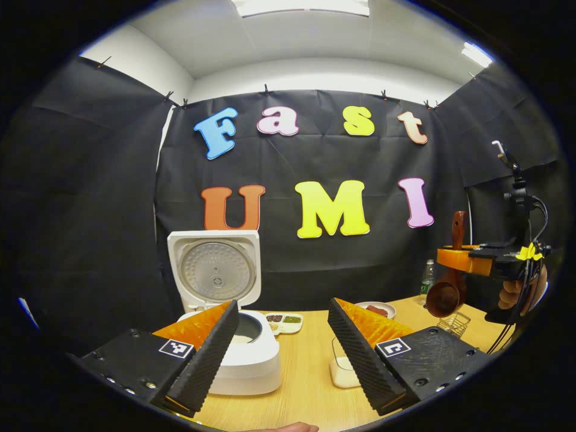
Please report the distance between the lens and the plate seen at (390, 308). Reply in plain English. Somewhere near 24 in.
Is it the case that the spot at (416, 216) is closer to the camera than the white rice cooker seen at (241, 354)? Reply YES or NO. NO.
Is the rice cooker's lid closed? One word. No
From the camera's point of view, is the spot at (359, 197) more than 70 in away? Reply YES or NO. NO.
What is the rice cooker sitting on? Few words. On the wooden table.
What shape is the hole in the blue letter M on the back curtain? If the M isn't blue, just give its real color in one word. Yellow
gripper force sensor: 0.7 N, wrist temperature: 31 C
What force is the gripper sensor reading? The gripper force sensor reads 0.7 N.
